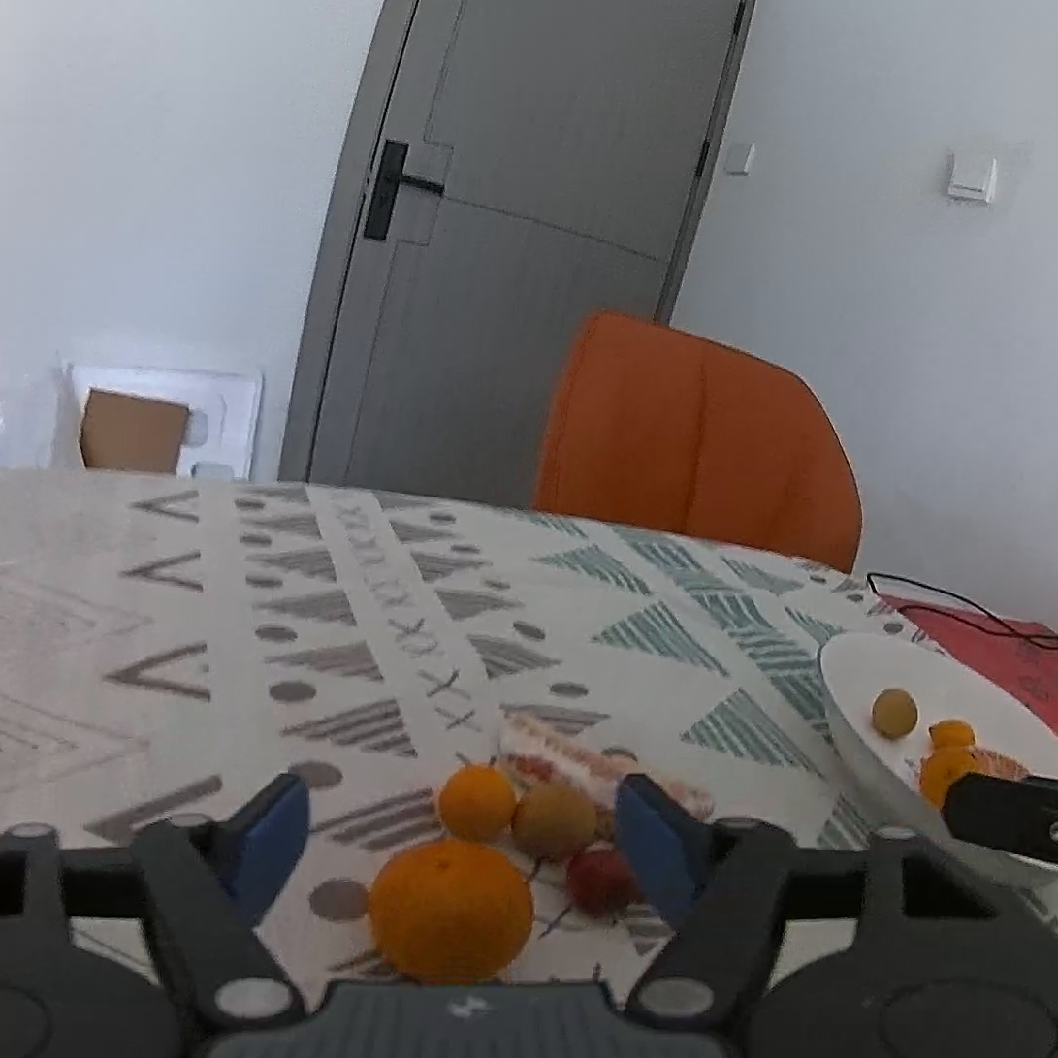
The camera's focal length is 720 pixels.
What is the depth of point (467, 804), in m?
0.224
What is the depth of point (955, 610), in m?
0.644
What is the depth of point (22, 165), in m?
1.109
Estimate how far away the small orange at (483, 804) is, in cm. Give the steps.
Actual size ≈ 2.6 cm
Endpoints: (438, 789), (514, 815)
Size in the image = √((514 - 438)² + (815 - 789)²) = 80 px
Depth = focal length × actual size / size in the image = 720 × 2.6 / 80 = 23.4 cm
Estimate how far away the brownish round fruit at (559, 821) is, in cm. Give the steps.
Actual size ≈ 2.7 cm
Endpoints: (548, 862), (570, 784)
Size in the image = √((570 - 548)² + (862 - 784)²) = 81 px
Depth = focal length × actual size / size in the image = 720 × 2.7 / 81 = 24.0 cm
